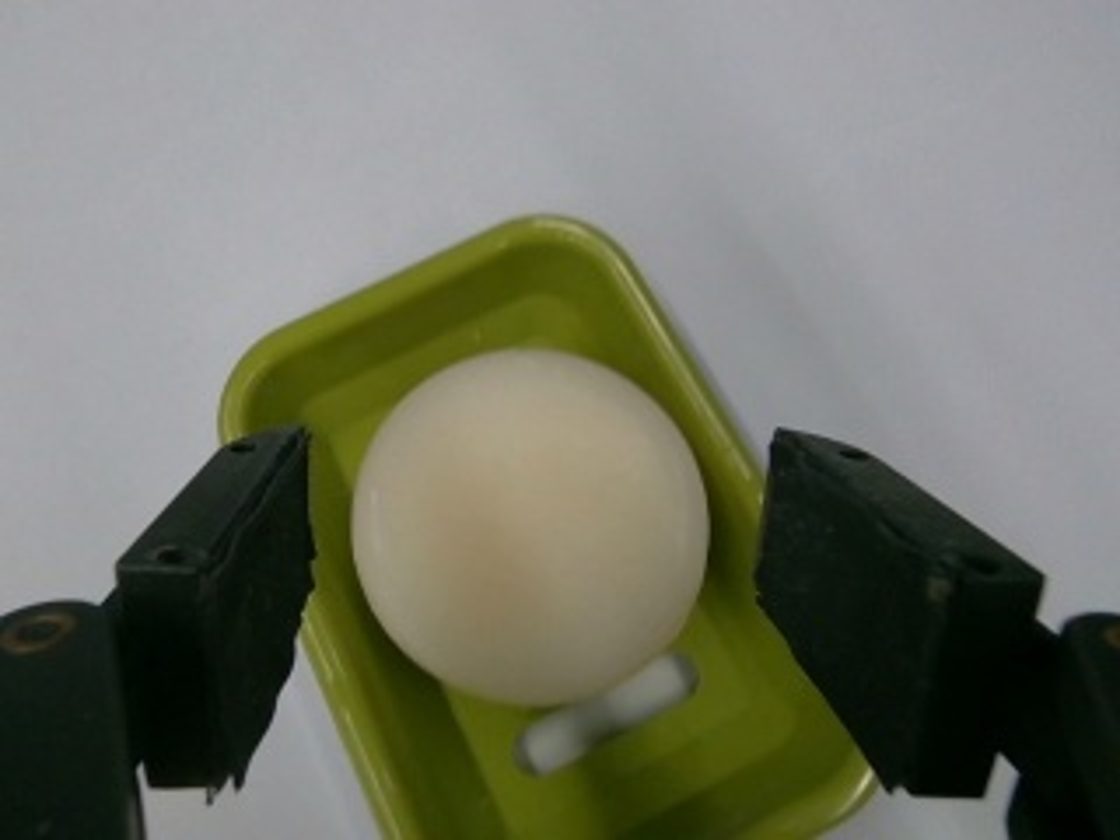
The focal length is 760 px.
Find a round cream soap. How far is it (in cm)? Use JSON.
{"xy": [530, 509], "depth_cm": 13.1}
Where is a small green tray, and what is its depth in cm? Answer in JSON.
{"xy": [736, 768], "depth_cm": 14.6}
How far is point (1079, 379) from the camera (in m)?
0.181
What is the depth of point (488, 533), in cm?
13.1
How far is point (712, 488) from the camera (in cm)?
15.0
